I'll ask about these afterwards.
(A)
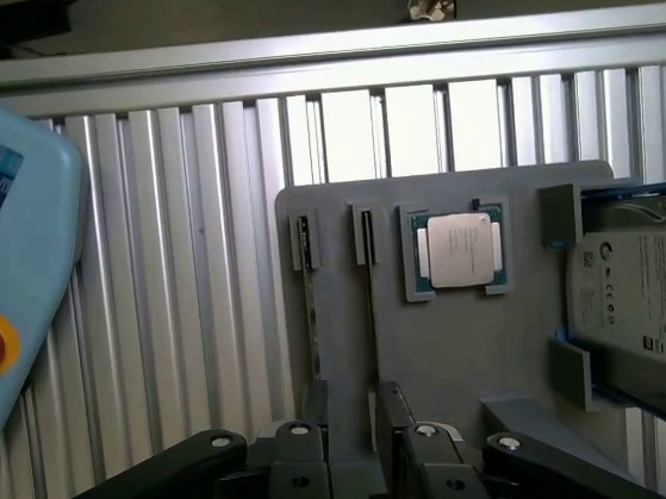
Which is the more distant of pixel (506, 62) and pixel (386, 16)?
pixel (386, 16)
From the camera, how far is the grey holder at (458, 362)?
Roughly 0.293 metres from the viewpoint.
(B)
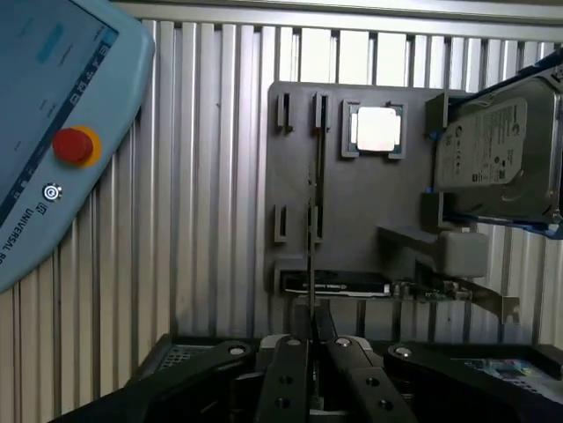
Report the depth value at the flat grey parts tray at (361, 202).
The flat grey parts tray at (361, 202) sits about 0.357 metres away.
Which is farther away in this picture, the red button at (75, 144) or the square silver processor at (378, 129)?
the square silver processor
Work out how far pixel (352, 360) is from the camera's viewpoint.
0.096 metres or so.
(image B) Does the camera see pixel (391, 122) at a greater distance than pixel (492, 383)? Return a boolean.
true
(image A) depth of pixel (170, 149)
I'd say 0.294 metres.
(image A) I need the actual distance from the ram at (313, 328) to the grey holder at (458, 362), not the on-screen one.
roughly 0.093 metres
